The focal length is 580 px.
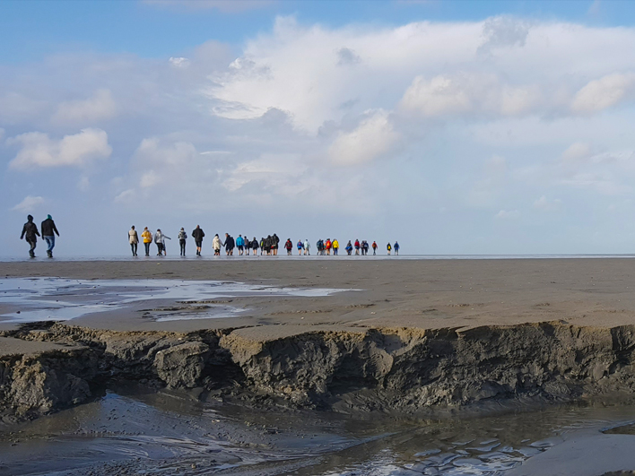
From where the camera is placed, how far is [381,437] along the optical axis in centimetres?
375

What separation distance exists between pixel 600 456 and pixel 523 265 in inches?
568

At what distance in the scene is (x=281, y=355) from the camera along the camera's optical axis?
4363 mm

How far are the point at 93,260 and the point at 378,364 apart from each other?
1849 cm

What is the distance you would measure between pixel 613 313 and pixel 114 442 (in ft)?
14.6

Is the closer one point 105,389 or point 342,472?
point 342,472

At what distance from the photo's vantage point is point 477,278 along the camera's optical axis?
1127cm

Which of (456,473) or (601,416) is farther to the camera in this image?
(601,416)

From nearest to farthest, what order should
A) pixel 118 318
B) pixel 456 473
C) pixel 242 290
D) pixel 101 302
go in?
1. pixel 456 473
2. pixel 118 318
3. pixel 101 302
4. pixel 242 290

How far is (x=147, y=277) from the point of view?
1248cm

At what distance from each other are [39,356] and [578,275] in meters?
10.7

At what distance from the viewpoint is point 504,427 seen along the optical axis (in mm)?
3947

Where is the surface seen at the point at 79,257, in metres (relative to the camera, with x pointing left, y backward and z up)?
(10.16, -24.58, -0.84)

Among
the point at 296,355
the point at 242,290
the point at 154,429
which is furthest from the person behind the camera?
the point at 242,290

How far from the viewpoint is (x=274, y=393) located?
4.26 metres

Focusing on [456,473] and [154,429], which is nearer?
[456,473]

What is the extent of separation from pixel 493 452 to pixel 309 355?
153 centimetres

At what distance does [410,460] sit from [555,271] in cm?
1162

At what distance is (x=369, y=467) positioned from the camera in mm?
3186

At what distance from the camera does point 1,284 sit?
10391 millimetres

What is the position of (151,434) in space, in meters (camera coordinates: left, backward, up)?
(1.04, -3.59, -1.23)

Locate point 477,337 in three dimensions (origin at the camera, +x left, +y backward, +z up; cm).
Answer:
(-130, -467, -81)

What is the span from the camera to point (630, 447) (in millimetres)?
3281
